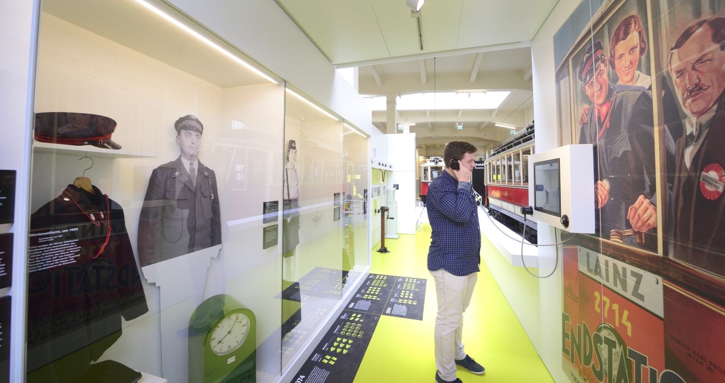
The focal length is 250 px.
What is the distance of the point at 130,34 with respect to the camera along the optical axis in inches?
49.0

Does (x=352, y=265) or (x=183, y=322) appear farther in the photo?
(x=352, y=265)

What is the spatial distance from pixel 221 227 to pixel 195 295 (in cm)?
46

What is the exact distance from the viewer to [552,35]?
6.99ft

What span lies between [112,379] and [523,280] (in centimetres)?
347

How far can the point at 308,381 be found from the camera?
2178 mm

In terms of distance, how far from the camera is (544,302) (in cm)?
231

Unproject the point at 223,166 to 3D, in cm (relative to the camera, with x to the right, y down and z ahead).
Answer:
(-99, -18, 179)

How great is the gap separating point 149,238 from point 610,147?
2.64 metres

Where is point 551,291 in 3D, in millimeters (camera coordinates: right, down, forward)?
(1632, 864, 2176)

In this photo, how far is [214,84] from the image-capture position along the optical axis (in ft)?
5.65

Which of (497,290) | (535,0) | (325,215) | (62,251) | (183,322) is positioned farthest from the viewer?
(497,290)

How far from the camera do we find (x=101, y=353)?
120 centimetres

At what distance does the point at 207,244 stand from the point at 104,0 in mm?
1352

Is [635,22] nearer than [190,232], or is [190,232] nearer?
[635,22]

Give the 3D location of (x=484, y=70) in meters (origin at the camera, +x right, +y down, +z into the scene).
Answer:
(3.47, -3.45, 7.20)

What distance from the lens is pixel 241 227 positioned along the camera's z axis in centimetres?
193

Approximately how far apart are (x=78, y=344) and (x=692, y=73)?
269cm

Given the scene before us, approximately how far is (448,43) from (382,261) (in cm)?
415

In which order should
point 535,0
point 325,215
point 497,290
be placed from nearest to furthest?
point 535,0 → point 325,215 → point 497,290

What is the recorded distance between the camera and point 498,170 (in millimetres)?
6855

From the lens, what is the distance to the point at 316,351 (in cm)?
256

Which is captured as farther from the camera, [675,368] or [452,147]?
[452,147]
